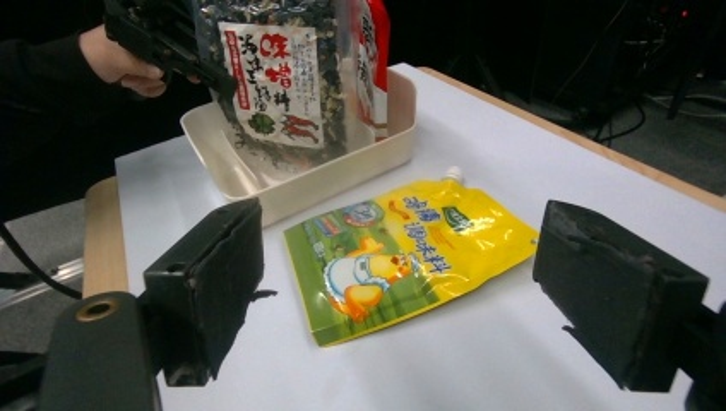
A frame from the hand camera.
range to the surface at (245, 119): 371 millimeters
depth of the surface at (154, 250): 383 millimeters
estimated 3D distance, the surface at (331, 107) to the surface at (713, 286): 341 millimeters
